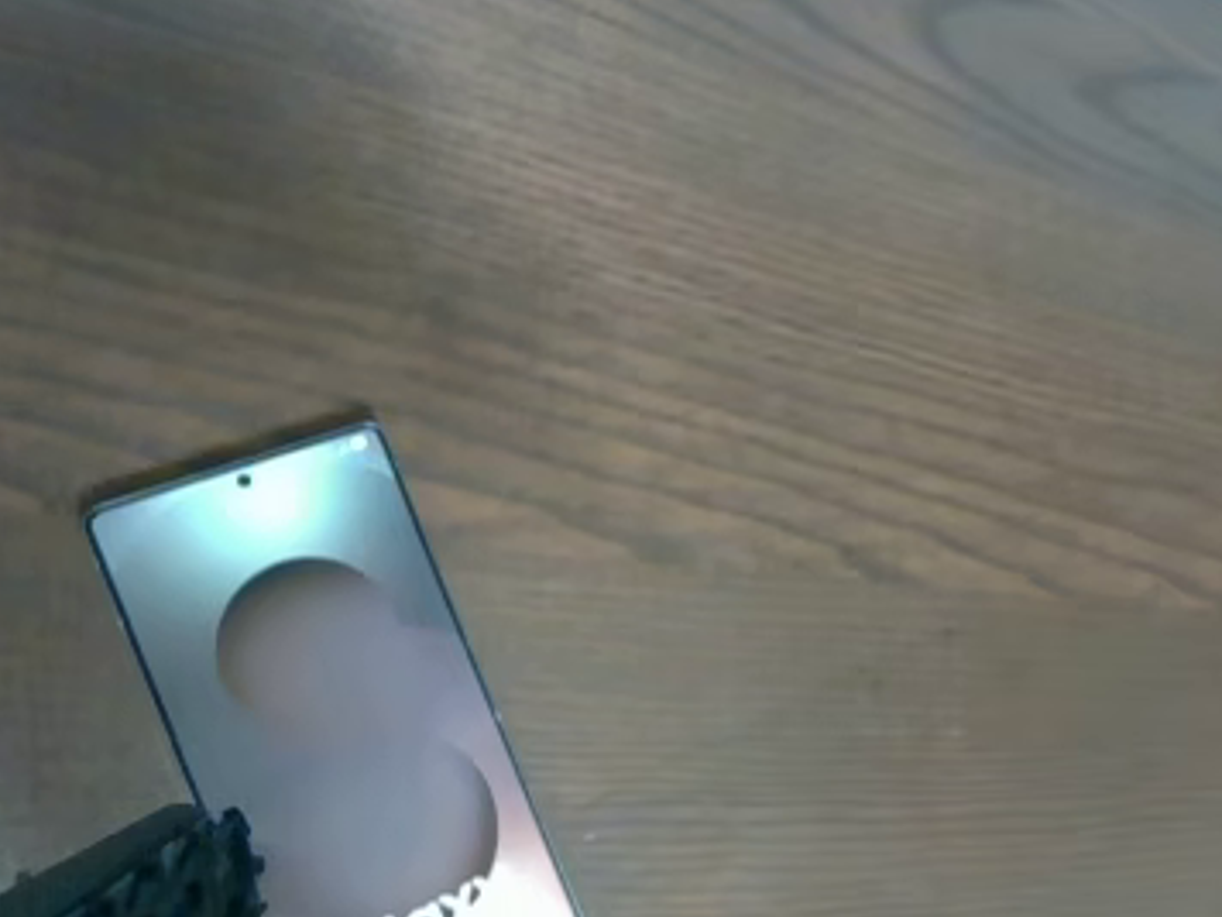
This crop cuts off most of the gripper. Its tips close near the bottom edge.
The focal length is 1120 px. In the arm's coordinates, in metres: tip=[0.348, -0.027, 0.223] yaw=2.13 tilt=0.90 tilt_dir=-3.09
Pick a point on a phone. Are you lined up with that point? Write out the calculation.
Phone: at (262, 551)
Going straight down, the gripper lands at: (279, 836)
Gap right in the picture ~ -0.014 m
Gap up in the picture ~ 0.070 m
Picture right, in the arm's axes = (cos(yaw), sin(yaw)) = (cos(2.13), sin(2.13)) = (-0.531, 0.848)
Picture up, in the arm's axes = (-sin(yaw), cos(yaw)) = (-0.848, -0.531)
Move = gap right * picture right + gap up * picture up = -0.014 * (-0.531, 0.848) + 0.070 * (-0.848, -0.531) = (-0.052, -0.049) m
Goal = tip + move = (0.348, -0.027) + (-0.052, -0.049) = (0.296, -0.076) m
Distance to move = sqrt((-0.052)**2 + (-0.049)**2) = 0.071 m
Lined up (within 0.02 m)? 0.071 >= 0.02, so no
